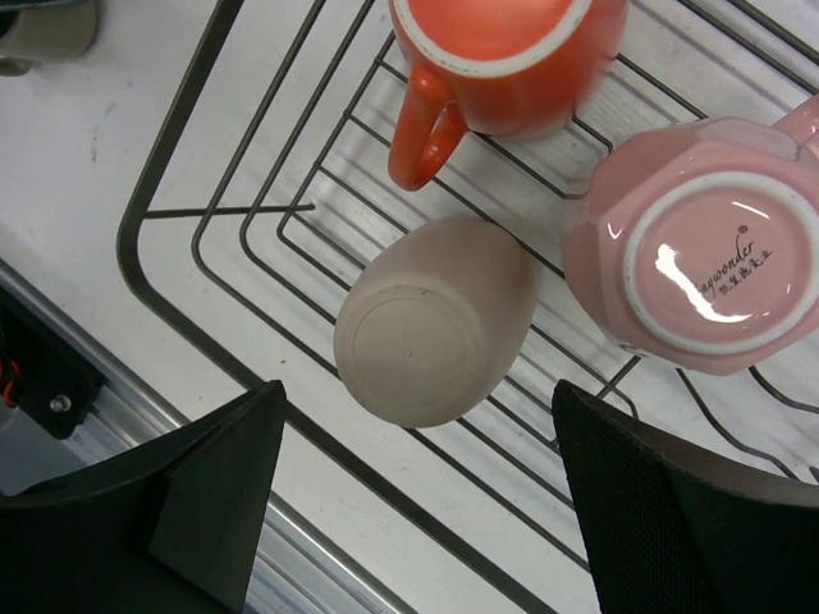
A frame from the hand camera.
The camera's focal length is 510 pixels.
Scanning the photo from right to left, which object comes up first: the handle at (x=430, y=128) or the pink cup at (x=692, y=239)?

the pink cup

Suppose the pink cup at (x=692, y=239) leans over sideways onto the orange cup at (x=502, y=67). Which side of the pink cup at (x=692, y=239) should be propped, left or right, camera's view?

left

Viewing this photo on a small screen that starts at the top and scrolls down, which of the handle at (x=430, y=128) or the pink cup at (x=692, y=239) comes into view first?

the handle

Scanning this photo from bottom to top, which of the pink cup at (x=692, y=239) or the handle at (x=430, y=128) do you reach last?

the handle

